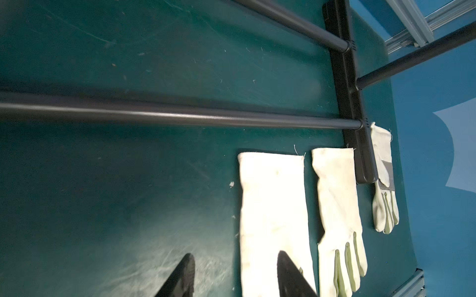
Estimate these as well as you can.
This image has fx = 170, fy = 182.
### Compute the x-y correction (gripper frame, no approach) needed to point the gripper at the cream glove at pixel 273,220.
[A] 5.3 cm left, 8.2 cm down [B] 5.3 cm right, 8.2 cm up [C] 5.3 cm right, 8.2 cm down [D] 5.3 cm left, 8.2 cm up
C

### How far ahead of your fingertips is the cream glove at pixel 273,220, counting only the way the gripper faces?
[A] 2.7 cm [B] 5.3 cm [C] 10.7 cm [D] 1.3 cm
C

